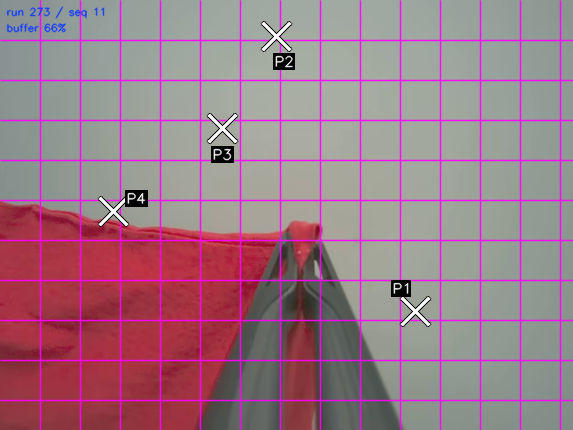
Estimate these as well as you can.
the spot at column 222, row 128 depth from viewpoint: 16.3 in
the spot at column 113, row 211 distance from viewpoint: 18.6 in
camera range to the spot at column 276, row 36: 15.0 in
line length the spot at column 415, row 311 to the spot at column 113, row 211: 18.3 in
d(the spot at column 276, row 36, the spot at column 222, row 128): 5.5 in
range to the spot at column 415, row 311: 13.8 in
